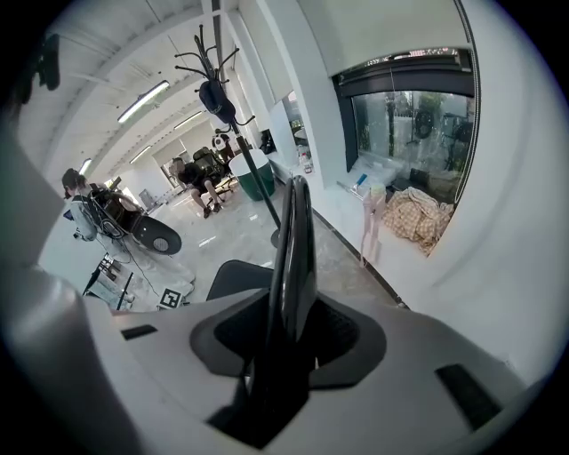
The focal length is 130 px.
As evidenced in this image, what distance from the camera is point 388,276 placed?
65.1 centimetres

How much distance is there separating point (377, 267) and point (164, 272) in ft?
5.927

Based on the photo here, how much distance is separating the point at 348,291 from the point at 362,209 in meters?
0.550

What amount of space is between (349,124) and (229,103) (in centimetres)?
78.3

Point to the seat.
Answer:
[235, 277]

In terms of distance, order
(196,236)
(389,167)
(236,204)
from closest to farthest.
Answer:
(389,167) < (196,236) < (236,204)

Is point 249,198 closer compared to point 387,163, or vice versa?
point 387,163

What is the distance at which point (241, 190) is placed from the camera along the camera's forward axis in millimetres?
2844

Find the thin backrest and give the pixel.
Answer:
(299, 258)

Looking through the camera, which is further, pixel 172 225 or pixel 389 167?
pixel 172 225

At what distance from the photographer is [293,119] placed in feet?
5.043

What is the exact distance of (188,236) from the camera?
6.992 ft

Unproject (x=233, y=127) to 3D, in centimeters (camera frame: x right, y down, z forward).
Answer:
(-32.8, -61.7, 71.5)

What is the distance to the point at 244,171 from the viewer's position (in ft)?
6.238

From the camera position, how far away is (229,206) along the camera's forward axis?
2444 mm

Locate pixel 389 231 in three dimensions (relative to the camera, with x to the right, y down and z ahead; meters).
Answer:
(0.497, 0.032, 0.547)

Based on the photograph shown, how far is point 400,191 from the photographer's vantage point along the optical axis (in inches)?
21.18

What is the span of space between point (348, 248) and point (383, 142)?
2.652ft

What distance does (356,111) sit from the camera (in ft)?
2.276
